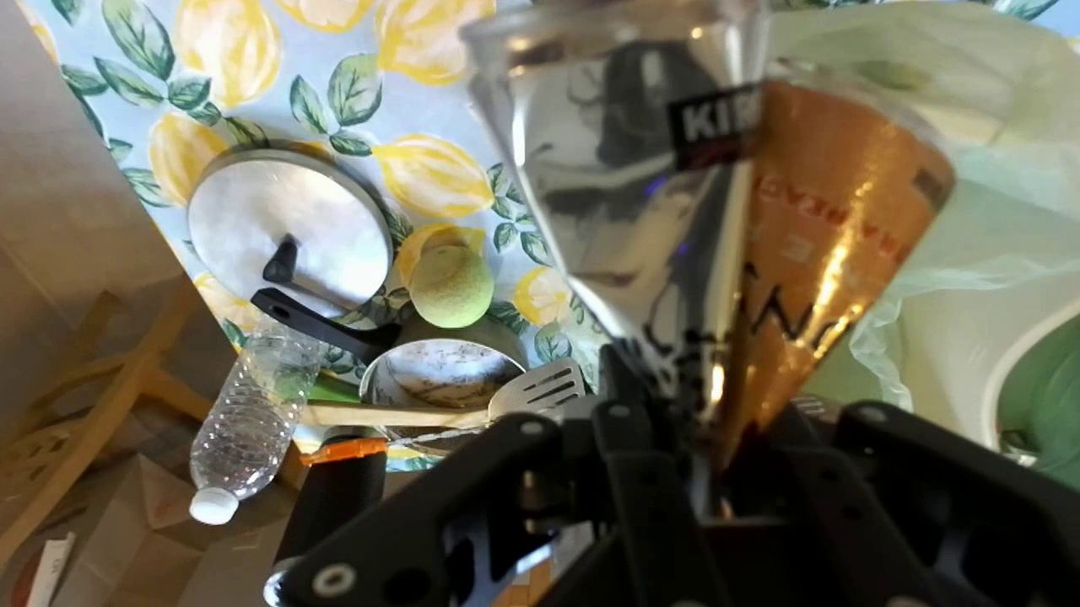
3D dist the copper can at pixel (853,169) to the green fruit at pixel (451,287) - 15.0 inches
